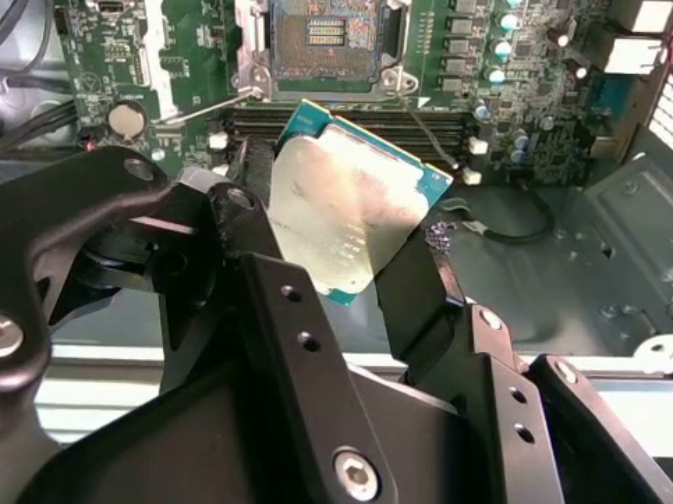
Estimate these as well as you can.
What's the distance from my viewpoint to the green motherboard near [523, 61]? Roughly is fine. 30 cm
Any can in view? no
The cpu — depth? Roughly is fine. 14 cm
